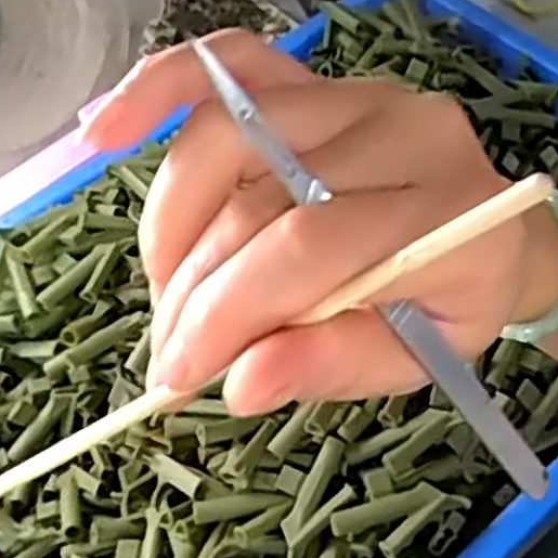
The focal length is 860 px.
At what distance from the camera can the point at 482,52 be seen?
0.623 meters

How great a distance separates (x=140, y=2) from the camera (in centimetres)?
82.1

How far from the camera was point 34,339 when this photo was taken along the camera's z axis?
1.757 ft

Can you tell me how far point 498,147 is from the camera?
0.553 metres

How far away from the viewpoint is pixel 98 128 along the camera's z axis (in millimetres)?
188

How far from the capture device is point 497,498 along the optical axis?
43.0cm

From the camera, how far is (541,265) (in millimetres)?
260

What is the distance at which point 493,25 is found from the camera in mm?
622

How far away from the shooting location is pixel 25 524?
49.0 centimetres

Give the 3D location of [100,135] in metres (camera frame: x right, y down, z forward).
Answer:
(-0.038, -0.031, 0.189)
